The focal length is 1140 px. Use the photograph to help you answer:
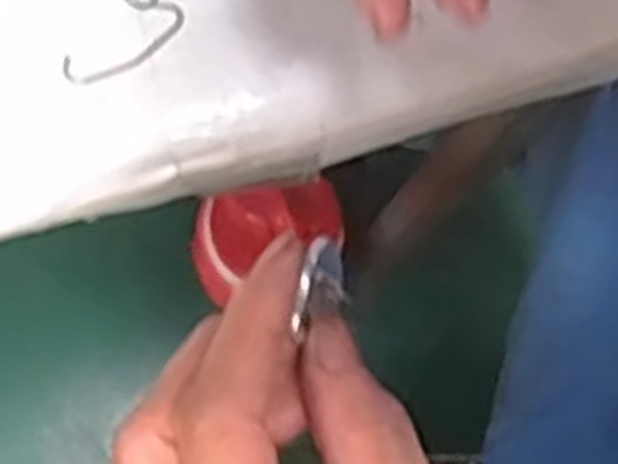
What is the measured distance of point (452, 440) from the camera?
112.8 cm

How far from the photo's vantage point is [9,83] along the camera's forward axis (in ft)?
1.114

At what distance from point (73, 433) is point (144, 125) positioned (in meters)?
0.798

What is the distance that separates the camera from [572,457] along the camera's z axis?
43.7cm

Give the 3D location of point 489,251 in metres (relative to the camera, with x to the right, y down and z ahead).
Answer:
(0.180, 0.020, 1.176)

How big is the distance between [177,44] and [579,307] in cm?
22.6

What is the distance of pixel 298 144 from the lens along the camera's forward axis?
350mm

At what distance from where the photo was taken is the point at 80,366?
1.099 meters

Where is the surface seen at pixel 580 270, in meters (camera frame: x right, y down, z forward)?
(0.114, 0.016, 0.497)

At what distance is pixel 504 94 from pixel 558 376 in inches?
5.88

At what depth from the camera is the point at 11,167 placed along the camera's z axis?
341 mm

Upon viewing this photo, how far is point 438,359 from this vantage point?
1.149m

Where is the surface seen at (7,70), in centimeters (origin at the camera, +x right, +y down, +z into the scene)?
(-9.2, -4.9, 34.0)

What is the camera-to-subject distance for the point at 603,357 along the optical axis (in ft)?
1.526

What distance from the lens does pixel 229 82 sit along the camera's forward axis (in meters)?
0.345
